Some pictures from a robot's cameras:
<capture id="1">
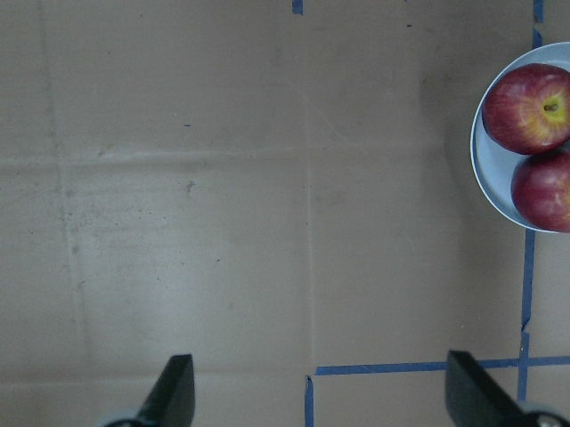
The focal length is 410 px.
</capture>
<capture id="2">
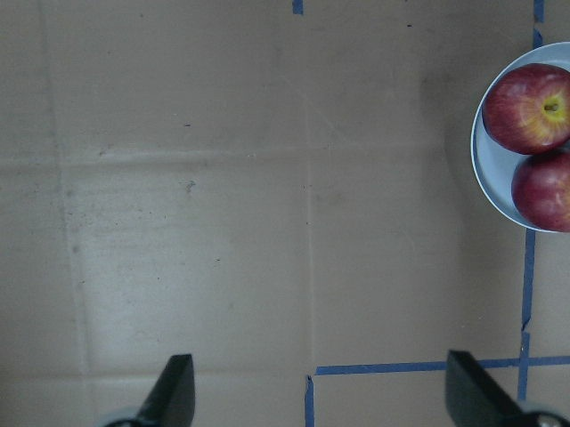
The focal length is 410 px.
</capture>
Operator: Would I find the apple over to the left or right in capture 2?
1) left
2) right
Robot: 2
